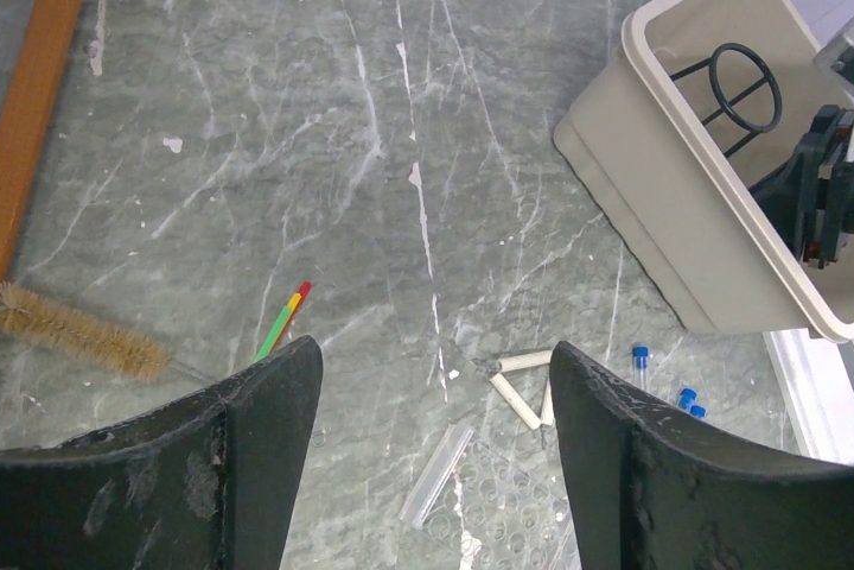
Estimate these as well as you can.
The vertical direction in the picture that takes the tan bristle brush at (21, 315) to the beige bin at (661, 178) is up.
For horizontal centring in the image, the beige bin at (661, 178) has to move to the left.
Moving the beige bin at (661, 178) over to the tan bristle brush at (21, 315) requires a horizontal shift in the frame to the left.
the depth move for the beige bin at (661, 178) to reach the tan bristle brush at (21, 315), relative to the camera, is closer
